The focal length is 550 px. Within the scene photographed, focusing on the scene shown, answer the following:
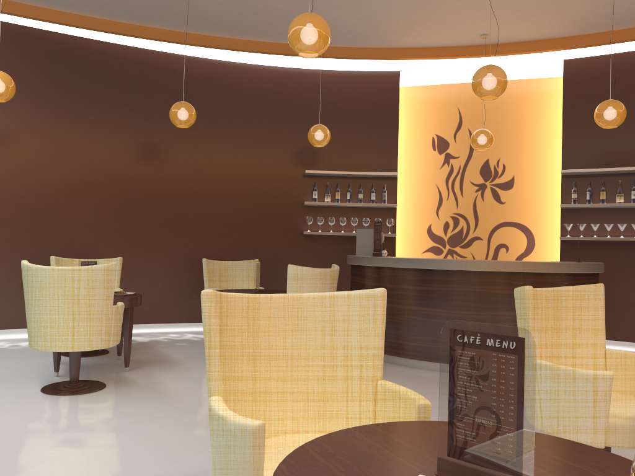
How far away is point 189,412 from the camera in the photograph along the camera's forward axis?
383cm

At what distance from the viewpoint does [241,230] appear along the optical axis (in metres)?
7.82

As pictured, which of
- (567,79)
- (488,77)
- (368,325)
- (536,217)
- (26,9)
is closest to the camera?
(368,325)

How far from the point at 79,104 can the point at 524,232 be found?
21.1ft

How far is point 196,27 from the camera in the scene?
7.14m

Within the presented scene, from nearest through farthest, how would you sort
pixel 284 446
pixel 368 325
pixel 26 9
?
pixel 284 446 → pixel 368 325 → pixel 26 9

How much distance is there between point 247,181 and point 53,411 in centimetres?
461

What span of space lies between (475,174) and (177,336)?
4.96 metres

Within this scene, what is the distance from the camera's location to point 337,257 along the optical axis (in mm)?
8013

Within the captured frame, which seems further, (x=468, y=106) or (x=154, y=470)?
(x=468, y=106)

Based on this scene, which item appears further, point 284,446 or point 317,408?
point 317,408

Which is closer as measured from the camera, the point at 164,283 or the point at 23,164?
the point at 23,164

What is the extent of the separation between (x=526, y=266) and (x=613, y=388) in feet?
7.97

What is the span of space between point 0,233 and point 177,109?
2.69 m

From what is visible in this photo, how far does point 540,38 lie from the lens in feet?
23.6

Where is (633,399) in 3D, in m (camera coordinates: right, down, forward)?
(1.55, 0.79, 2.70)

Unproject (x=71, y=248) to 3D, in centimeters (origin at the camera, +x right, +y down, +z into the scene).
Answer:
(-311, 14, 696)

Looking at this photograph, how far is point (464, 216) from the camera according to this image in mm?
8446

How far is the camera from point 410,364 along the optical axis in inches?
218

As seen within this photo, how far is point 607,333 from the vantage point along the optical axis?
7.04 meters

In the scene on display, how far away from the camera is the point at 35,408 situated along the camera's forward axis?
384 cm

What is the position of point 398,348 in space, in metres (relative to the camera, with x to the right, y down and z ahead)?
(0.82, 1.13, 5.60)

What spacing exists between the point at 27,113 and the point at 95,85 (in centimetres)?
90
